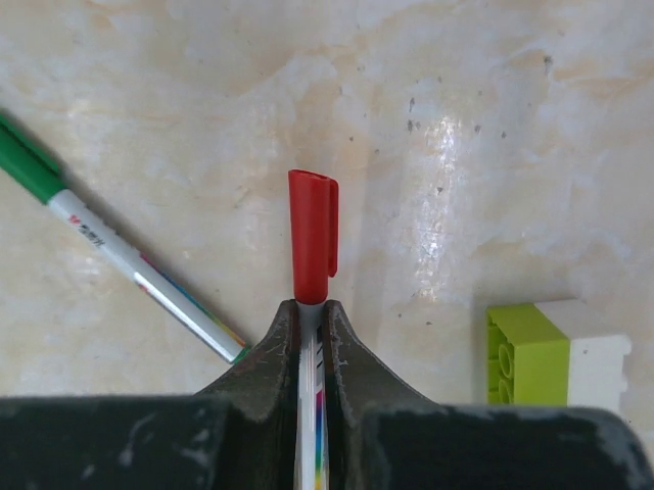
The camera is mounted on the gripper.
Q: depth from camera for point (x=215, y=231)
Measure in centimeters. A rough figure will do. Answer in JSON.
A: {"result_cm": 18}
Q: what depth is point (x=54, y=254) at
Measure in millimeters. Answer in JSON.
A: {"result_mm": 180}
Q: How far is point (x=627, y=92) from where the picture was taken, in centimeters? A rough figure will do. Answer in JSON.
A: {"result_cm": 16}
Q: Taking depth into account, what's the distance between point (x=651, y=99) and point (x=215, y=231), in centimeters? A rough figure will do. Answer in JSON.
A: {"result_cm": 17}
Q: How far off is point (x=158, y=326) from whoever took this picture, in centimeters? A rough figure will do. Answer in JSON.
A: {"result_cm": 19}
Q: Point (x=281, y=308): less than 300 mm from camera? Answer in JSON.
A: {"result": true}
